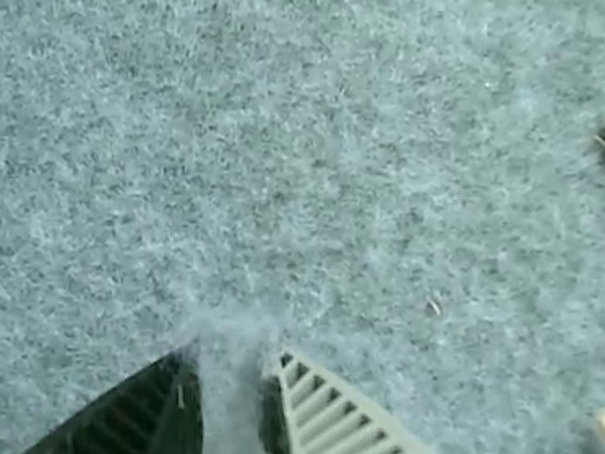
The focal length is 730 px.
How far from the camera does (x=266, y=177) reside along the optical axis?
15.5cm

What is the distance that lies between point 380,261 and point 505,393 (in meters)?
0.04

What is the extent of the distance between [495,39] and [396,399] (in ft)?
0.25

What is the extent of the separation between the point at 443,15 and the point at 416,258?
0.05 meters

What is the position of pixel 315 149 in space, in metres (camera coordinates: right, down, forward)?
(0.003, -0.016, 0.156)

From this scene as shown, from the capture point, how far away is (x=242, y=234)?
0.15 metres

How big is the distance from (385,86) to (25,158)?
0.256ft

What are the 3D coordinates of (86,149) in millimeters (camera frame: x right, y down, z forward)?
(-46, -17, 154)

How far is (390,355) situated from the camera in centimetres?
15.2

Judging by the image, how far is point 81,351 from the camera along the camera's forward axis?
151 millimetres

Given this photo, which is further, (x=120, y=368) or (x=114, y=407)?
(x=120, y=368)

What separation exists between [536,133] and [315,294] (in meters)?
0.06

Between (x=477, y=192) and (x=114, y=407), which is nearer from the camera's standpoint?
(x=114, y=407)

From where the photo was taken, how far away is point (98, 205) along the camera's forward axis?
0.15m

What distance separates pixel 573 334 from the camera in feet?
0.51

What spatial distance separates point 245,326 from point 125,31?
0.224ft

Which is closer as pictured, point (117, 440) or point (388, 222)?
point (117, 440)

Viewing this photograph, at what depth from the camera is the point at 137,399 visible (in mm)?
117

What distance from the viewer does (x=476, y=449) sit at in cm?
15.1

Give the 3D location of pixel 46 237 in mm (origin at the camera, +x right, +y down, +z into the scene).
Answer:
(-55, 2, 152)

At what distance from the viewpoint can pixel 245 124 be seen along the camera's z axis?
0.16m
